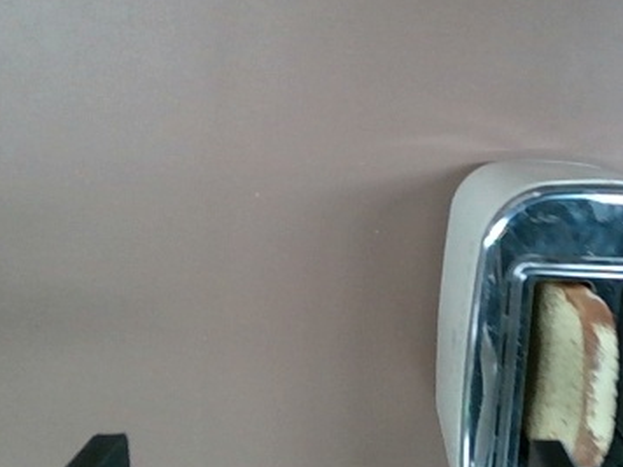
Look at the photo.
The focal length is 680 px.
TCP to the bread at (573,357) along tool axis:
20.5 centimeters
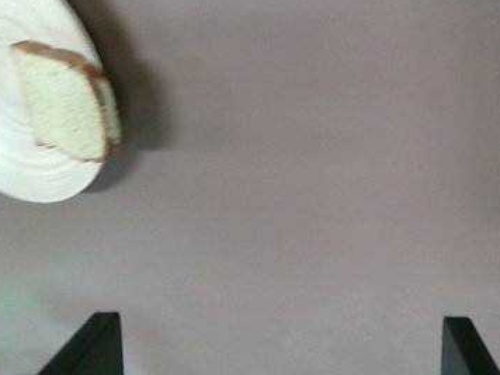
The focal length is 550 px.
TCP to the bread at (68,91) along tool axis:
36.6 centimeters
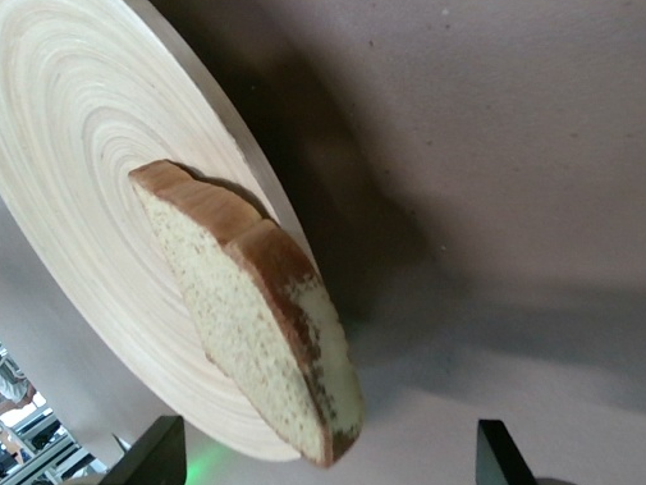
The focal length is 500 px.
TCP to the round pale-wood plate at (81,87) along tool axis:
9.6 centimeters
